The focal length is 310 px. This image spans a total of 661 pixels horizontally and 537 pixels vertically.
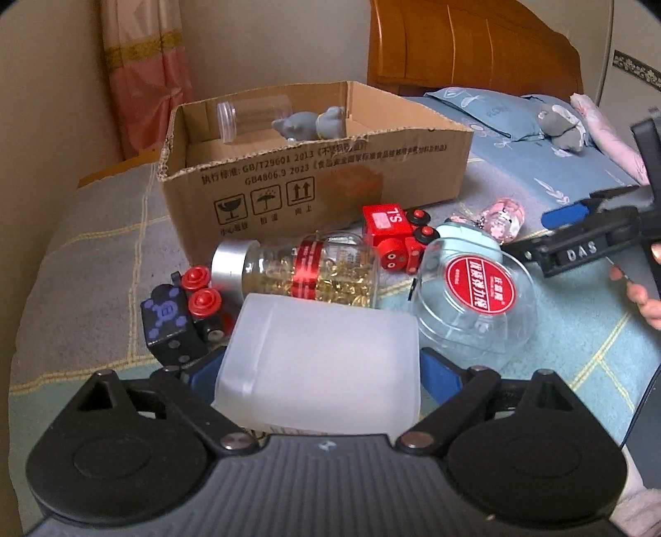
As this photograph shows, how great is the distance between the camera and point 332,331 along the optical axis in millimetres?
131

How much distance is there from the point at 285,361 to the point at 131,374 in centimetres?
10.8

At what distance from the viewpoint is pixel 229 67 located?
887 millimetres

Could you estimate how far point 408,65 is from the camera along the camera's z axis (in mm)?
931

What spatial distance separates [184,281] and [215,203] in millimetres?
52

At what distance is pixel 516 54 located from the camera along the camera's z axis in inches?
39.92

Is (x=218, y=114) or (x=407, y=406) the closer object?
(x=407, y=406)

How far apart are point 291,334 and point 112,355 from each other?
5.02 inches

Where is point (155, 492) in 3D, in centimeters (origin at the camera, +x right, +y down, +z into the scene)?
(-3.1, 3.9, 3.9)

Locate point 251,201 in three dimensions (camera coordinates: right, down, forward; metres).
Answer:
(-0.048, -0.048, 0.188)

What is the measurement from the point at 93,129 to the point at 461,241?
0.761 meters

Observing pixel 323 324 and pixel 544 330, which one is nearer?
pixel 323 324

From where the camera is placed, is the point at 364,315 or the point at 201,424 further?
the point at 364,315

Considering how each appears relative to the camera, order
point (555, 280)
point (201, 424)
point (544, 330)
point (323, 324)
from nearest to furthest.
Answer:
point (201, 424)
point (323, 324)
point (544, 330)
point (555, 280)

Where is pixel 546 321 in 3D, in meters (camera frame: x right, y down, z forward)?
(0.161, 0.032, 0.183)

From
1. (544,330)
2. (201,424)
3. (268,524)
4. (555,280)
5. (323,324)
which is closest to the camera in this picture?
(268,524)

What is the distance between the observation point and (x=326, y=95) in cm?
38.3

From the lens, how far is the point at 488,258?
0.169m

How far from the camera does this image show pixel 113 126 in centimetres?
63.1

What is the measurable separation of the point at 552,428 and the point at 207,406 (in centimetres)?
8.9

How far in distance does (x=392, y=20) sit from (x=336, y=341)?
3.935 ft

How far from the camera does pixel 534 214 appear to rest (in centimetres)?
28.1

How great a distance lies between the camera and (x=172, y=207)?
165 mm
